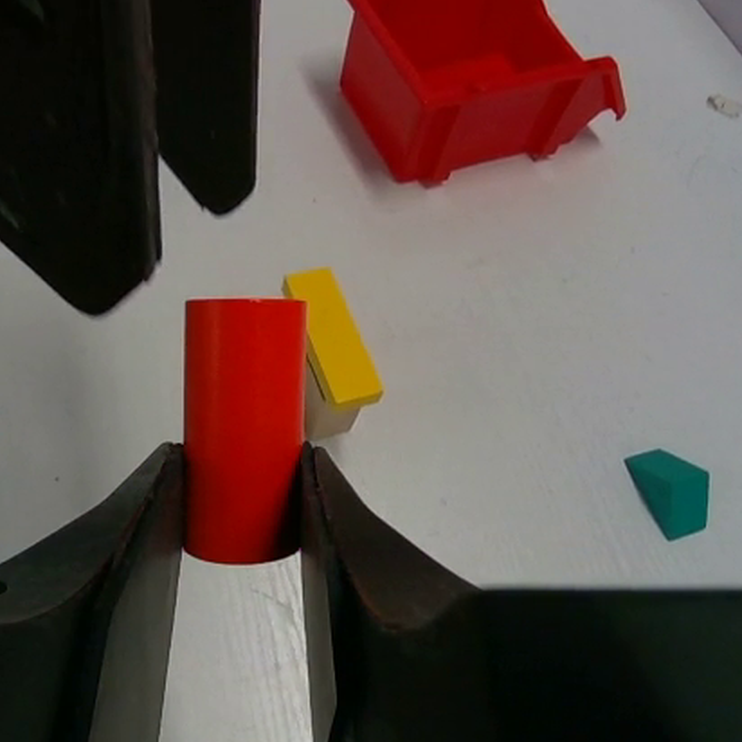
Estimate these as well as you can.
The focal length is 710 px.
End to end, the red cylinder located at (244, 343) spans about 4.9 centimeters.
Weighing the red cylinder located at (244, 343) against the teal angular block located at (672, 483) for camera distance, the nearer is the red cylinder.
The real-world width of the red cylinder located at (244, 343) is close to 2.3 centimeters.
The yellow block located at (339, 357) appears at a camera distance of 33.8 centimeters.
